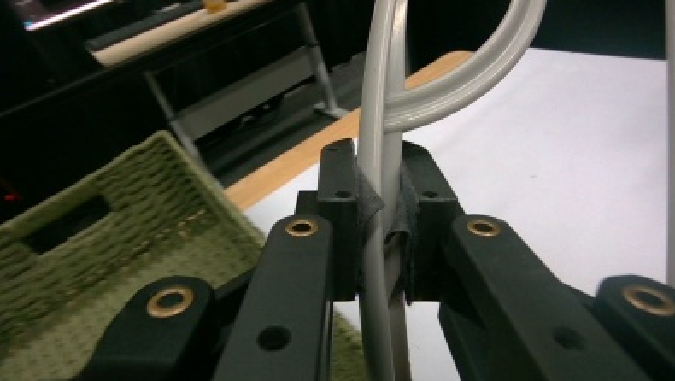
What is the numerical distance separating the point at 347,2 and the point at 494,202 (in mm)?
2245

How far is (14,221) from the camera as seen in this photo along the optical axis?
356 mm

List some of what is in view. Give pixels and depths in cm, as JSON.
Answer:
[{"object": "grey rods", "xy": [380, 187], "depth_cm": 9.4}]

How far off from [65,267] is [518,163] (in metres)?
0.487

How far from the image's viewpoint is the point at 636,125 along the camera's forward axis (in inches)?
15.34

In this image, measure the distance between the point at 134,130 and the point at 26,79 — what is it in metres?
0.361

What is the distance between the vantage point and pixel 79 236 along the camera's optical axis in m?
0.388

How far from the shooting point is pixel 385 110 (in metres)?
0.098

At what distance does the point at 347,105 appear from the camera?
201.1 cm

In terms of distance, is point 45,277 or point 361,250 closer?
point 361,250

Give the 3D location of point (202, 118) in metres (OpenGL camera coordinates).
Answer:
(-0.590, 0.315, -1.635)

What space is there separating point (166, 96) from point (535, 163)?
4.897 ft

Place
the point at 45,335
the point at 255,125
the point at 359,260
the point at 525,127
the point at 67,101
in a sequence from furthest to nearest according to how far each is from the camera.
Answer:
the point at 255,125 > the point at 67,101 > the point at 525,127 > the point at 45,335 > the point at 359,260

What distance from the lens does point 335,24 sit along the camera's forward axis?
2.284 meters

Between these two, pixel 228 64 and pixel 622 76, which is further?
pixel 228 64

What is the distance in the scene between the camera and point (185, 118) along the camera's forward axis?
1.587 metres

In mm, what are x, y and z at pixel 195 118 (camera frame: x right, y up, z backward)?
(-612, 311, -1616)

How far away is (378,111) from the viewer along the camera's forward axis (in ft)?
0.314
